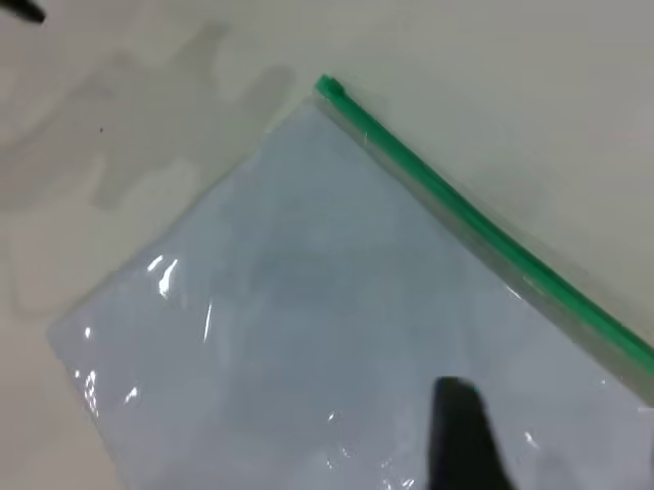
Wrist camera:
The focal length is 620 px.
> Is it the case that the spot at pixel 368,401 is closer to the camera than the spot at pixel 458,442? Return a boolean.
False
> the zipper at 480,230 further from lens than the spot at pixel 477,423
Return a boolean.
True
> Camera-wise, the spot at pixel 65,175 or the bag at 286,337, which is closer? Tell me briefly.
The bag at 286,337.
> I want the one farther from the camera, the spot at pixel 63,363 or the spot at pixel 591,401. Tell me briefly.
The spot at pixel 63,363.
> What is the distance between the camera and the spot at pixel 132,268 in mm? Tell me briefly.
Depth: 375 millimeters.
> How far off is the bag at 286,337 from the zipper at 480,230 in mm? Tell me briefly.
It's about 112 millimeters.
